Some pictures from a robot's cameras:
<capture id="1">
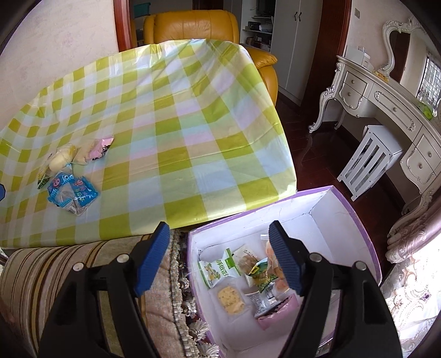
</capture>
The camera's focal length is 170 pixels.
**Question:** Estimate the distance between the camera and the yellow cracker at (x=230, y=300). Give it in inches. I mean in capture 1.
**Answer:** 9.9 inches

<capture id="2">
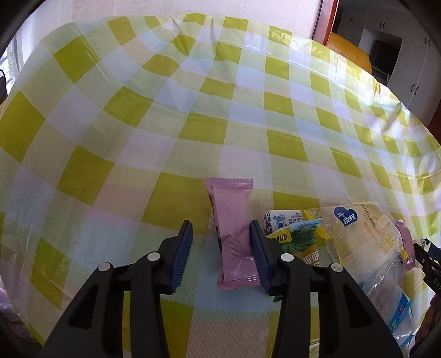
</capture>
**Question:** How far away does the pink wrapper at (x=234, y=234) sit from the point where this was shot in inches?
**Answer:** 4.2 inches

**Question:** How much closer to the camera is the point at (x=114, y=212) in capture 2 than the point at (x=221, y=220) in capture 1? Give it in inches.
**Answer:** 4.6 inches

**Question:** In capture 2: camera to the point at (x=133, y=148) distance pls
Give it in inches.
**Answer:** 6.7 inches

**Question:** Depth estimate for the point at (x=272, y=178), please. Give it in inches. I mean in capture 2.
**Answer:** 6.8 inches

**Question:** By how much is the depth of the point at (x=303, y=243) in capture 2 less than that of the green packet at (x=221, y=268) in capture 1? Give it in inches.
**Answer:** 6.4 inches

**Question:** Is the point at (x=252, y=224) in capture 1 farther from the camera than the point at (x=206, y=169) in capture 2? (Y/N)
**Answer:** Y

